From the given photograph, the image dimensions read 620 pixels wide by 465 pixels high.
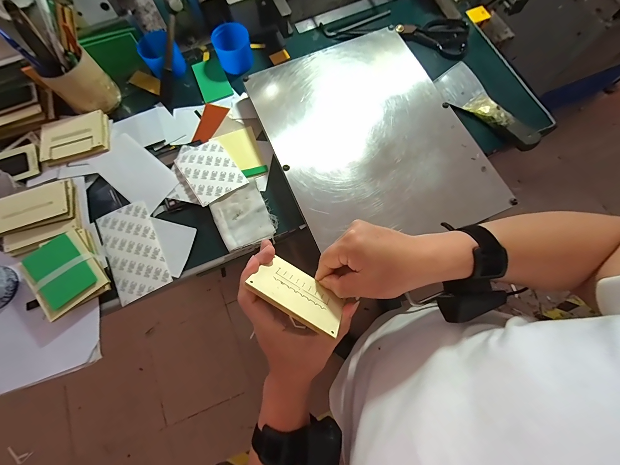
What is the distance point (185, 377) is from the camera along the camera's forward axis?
3.956 feet

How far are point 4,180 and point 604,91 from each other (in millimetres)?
2442

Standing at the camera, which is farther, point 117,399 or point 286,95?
point 117,399

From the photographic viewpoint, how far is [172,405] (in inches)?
46.47

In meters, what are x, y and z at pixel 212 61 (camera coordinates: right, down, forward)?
(-0.188, -0.328, 0.515)

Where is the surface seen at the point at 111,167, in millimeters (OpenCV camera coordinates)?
(-332, -109, 449)

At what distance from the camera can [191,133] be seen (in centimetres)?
47.4

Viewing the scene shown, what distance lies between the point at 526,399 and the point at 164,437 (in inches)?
57.69

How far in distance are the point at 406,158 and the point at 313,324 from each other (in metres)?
0.292

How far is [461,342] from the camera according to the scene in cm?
27.1

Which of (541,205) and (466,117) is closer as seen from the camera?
(466,117)

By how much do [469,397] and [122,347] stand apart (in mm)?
1481

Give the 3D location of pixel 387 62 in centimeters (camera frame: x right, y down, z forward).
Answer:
(13.4, -29.2, 46.3)

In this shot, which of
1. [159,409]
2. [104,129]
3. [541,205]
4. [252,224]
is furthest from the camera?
[541,205]

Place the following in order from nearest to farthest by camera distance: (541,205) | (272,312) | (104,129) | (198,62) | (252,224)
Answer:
1. (272,312)
2. (252,224)
3. (104,129)
4. (198,62)
5. (541,205)

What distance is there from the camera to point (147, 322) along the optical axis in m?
1.235

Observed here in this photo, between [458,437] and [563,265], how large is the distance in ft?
0.683

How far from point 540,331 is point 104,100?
685 mm

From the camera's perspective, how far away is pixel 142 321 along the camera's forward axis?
123.8cm

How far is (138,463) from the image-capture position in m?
1.127

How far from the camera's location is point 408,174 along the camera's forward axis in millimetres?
403

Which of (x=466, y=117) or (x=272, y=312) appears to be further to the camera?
(x=466, y=117)

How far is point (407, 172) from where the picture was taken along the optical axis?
40.5 cm
